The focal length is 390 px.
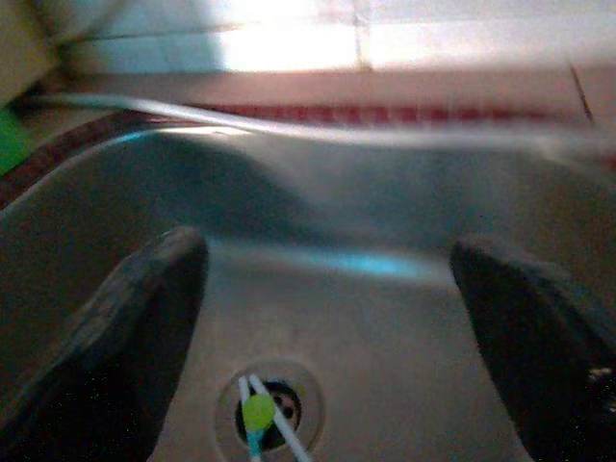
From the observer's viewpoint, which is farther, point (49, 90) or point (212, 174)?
point (49, 90)

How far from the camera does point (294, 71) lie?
13.42 inches

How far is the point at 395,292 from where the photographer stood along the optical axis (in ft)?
1.079

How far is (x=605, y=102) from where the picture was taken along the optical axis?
8.88 inches

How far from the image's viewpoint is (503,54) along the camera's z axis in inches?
11.07

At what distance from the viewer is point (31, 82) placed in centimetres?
37.3

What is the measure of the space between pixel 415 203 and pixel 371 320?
0.108 meters

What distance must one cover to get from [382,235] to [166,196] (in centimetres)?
20.2

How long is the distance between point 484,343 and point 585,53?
0.919ft

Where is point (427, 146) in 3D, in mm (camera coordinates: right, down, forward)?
(77, -50, 242)

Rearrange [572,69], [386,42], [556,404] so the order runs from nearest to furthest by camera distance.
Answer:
[556,404] → [572,69] → [386,42]

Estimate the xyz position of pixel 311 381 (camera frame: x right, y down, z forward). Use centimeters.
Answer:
(0.4, 12.1, 29.9)

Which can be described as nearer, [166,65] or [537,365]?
[537,365]

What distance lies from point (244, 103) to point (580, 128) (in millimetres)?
230

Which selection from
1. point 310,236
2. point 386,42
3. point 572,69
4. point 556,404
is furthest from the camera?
point 310,236

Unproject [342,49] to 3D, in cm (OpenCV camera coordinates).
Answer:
(3.0, -14.6, 31.7)

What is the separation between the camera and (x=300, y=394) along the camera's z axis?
29.4 centimetres

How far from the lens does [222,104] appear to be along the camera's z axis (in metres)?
0.316

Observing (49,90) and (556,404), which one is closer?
(556,404)

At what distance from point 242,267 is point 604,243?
0.944 ft

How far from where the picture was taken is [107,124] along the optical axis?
0.337m

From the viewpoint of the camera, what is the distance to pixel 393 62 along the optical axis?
0.310m

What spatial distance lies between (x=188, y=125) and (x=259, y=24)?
0.349 ft
